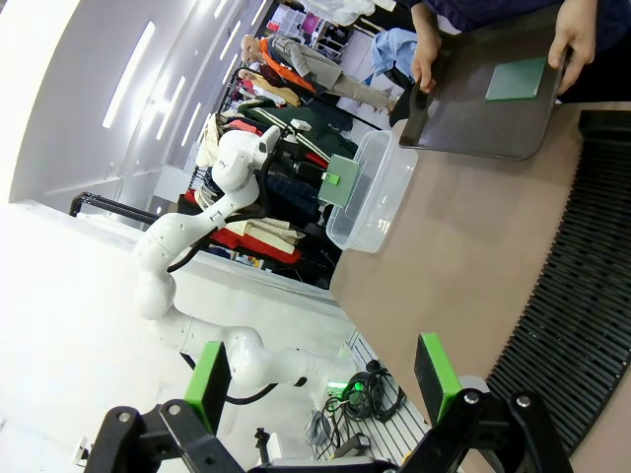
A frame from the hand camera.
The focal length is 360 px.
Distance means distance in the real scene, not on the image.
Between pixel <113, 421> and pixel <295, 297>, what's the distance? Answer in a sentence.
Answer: The real-world distance between pixel <113, 421> and pixel <295, 297> is approximately 213.4 cm.
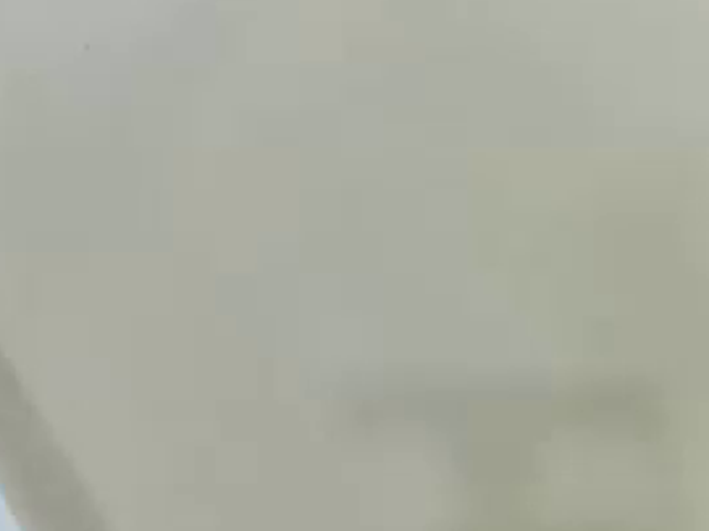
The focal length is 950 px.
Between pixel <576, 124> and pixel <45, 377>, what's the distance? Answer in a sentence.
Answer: The real-world distance between pixel <576, 124> and pixel <45, 377> is approximately 17.0 cm.
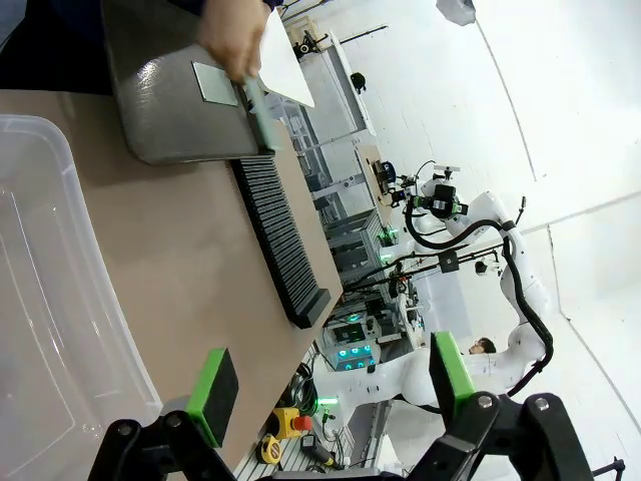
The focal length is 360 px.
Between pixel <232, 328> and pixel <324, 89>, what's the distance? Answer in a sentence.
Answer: The real-world distance between pixel <232, 328> and pixel <324, 89> is approximately 394.1 cm.
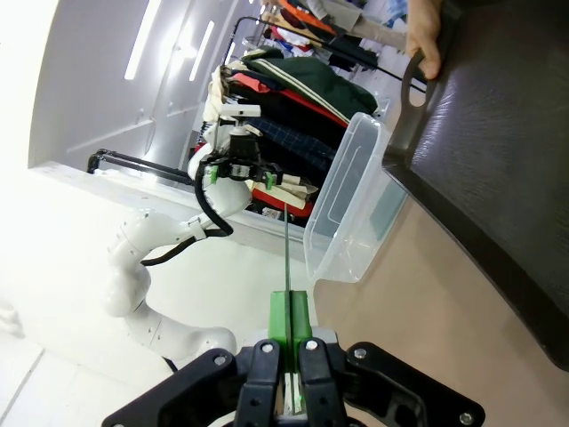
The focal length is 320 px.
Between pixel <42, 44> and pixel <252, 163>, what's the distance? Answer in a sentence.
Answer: The real-world distance between pixel <42, 44> and pixel <252, 163> is approximately 184.2 cm.
